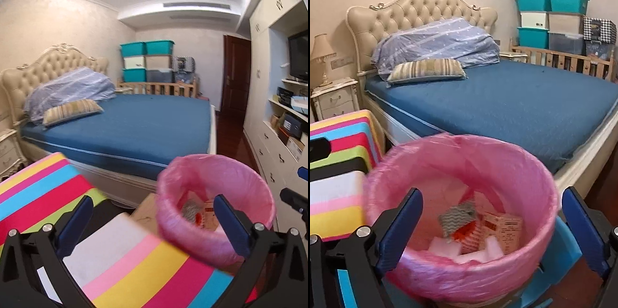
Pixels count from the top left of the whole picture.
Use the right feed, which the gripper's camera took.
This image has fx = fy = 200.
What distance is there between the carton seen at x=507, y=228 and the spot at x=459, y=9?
Roughly 2.55 m

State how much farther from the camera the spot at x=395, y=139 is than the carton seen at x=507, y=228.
Roughly 1.00 m

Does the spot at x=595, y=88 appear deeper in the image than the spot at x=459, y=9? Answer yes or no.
No

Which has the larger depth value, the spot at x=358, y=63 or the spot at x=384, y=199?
The spot at x=358, y=63

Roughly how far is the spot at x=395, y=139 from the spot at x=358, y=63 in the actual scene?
Roughly 1.06 m

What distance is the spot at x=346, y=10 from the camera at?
Roughly 1.36 m

